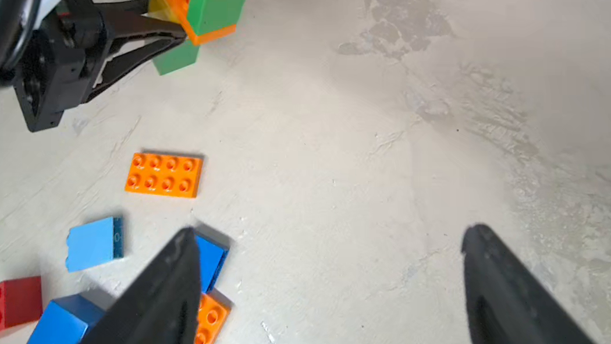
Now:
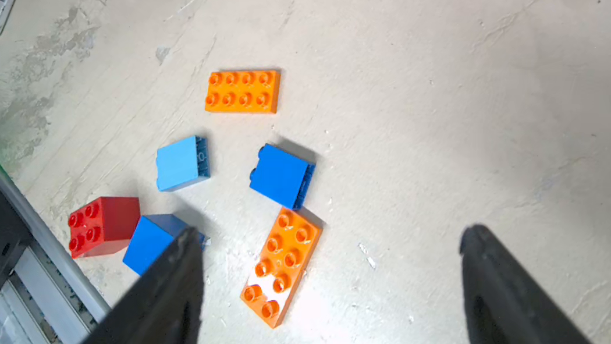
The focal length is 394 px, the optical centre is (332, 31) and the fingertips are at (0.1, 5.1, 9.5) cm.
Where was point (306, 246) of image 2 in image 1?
[215, 326]
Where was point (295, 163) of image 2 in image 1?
[212, 247]
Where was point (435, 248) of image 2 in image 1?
[325, 325]
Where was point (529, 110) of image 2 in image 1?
[403, 212]
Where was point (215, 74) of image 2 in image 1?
[138, 156]
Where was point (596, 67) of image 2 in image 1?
[451, 182]
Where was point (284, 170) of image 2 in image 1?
[206, 252]
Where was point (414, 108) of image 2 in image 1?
[317, 203]
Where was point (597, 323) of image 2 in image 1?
out of view
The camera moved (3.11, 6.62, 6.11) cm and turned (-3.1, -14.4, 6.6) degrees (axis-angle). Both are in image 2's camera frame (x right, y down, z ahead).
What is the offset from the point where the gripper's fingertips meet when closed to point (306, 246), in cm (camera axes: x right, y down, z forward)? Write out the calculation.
Same point in image 1: (215, 326)
Lens distortion: small, but non-square pixels can throw off triangulation
Estimated depth ≈ 27.0 cm
Right of the camera ≈ -1.7 cm
Down from the camera ≈ 13.8 cm
From the fingertips = (right, down, depth) − fingertips = (-1.7, 13.8, 27.0) − (0.1, 5.1, 9.5) = (-1.8, 8.7, 17.5) cm
Between the fingers? no
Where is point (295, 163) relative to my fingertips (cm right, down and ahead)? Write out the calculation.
Same point in image 1: (212, 247)
Lens distortion: small, but non-square pixels can throw off triangulation
Estimated depth ≈ 28.7 cm
Right of the camera ≈ -2.7 cm
Down from the camera ≈ 9.0 cm
From the fingertips = (right, down, depth) − fingertips = (-2.7, 9.0, 28.7) − (0.1, 5.1, 9.5) = (-2.8, 3.9, 19.2) cm
Between the fingers? no
